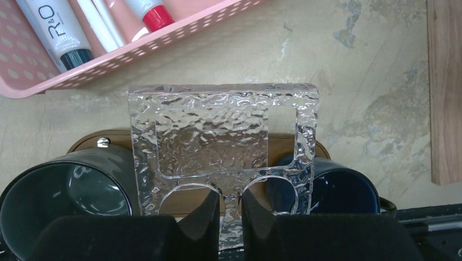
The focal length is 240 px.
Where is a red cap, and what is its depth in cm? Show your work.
Location: (158, 19)
Edge pixels: (147, 26), (167, 12)
Size in pixels = √((167 - 147)² + (26 - 12)²) = 24 px
Actual size ≈ 2.5 cm
Depth = focal length · actual size / size in pixels = 240 · 2.5 / 24 = 25.0 cm
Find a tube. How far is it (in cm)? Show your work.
Location: (53, 13)
Edge pixels: (46, 35), (74, 16)
Size in pixels = √((74 - 46)² + (35 - 16)²) = 34 px
Actual size ≈ 3.2 cm
Depth = focal length · actual size / size in pixels = 240 · 3.2 / 34 = 22.6 cm
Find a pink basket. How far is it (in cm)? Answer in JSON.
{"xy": [29, 73], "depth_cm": 20.5}
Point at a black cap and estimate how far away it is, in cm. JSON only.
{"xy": [76, 57], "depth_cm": 22.6}
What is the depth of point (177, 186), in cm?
12.4
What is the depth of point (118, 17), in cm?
25.1
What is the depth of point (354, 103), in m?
0.316
